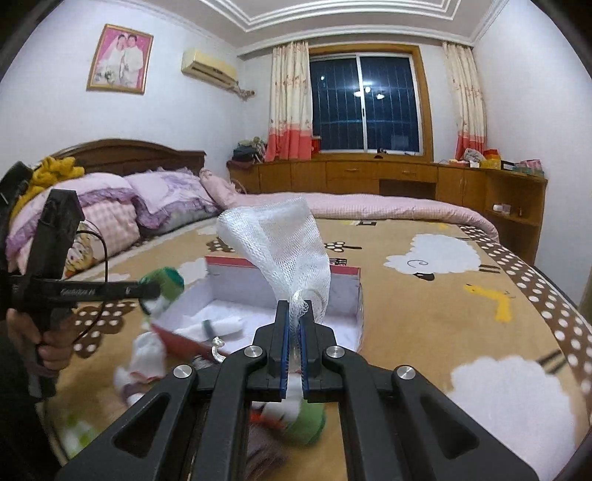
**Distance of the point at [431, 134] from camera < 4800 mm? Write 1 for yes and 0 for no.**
1

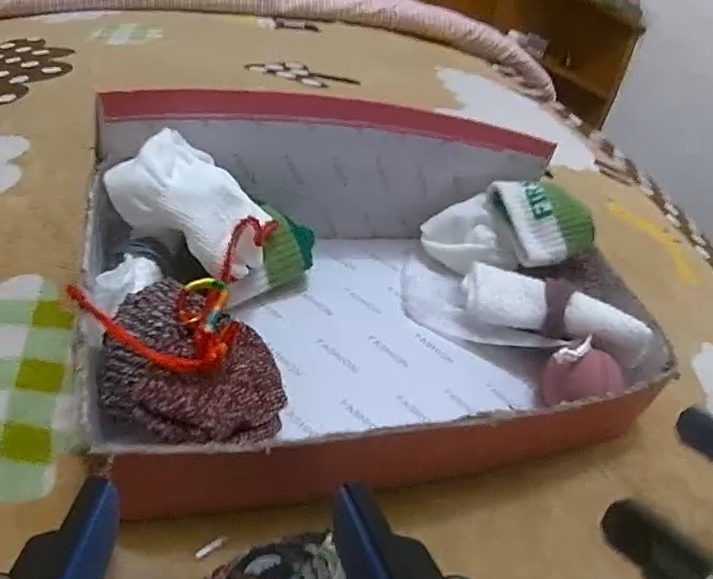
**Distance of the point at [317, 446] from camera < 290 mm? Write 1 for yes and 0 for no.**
1

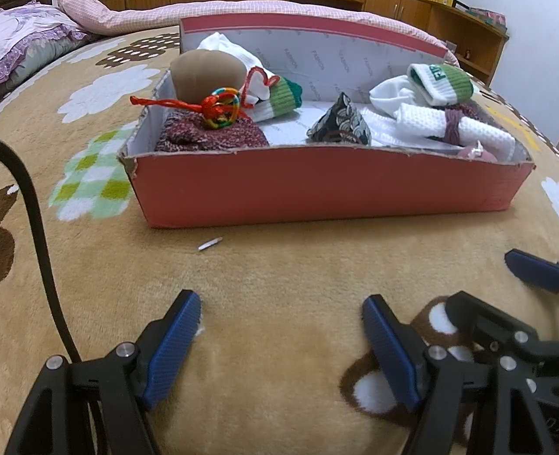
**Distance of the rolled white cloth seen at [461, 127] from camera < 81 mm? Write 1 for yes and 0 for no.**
0

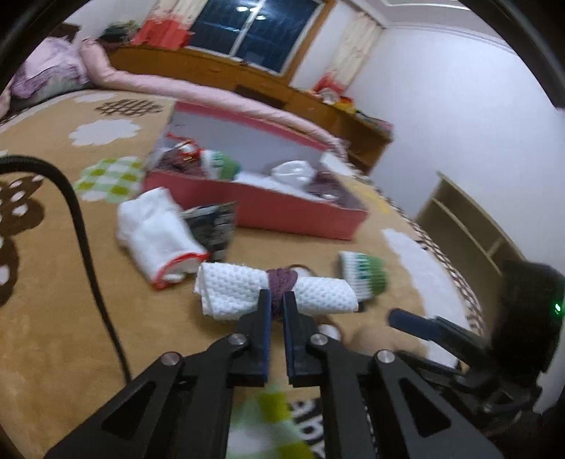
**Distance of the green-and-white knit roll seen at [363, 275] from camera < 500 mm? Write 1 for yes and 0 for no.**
1

